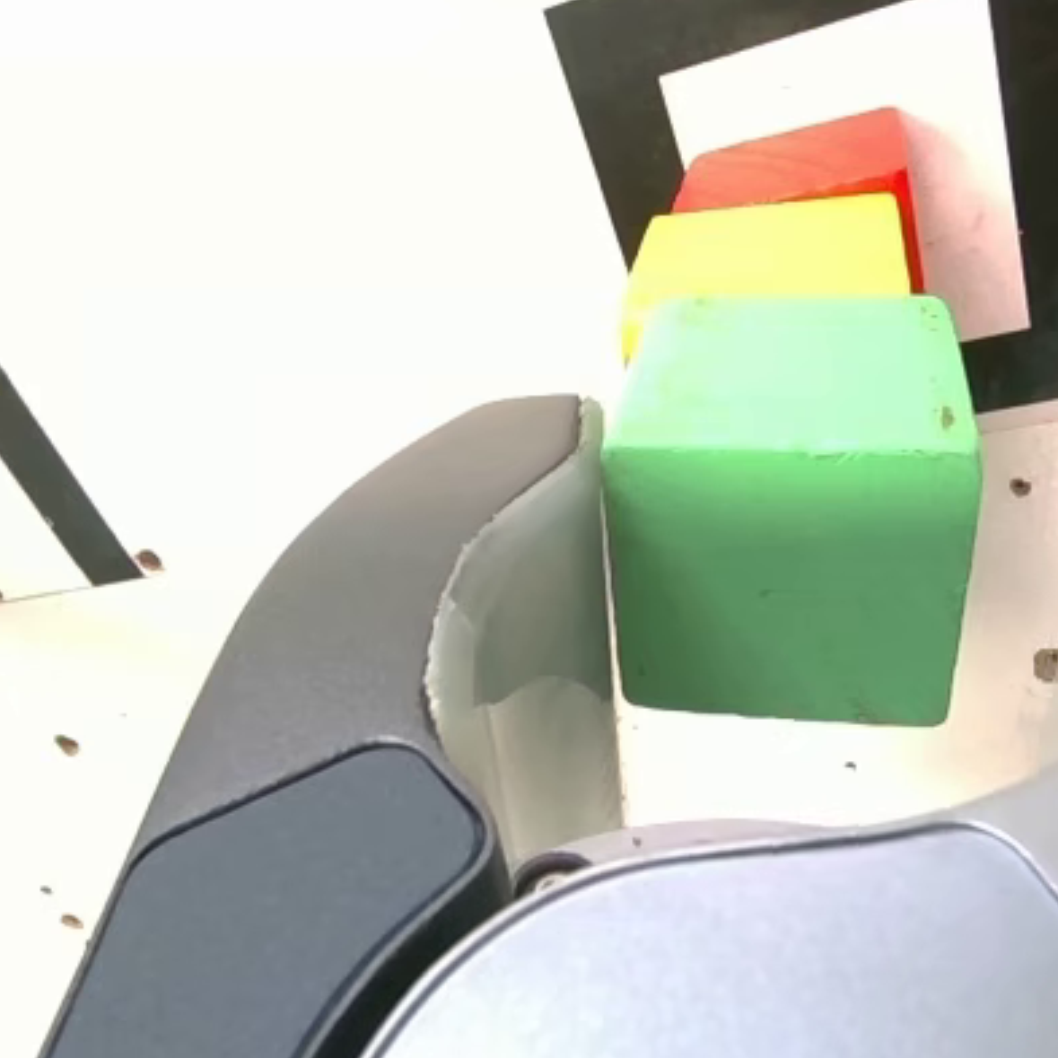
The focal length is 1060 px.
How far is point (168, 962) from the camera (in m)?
0.062
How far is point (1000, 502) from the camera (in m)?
0.244
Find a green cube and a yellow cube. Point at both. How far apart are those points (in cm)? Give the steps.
Green cube: pixel (795, 477), depth: about 10.3 cm
Yellow cube: pixel (830, 246), depth: about 15.5 cm
Difference in the image plane: about 3.9 cm
Depth difference = 15.5 - 10.3 = 5.2 cm
Distance = sqrt(difference in the image plane^2 + depth difference^2) = sqrt(3.9^2 + 5.2^2) = 6.5 cm
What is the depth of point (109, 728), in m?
0.354
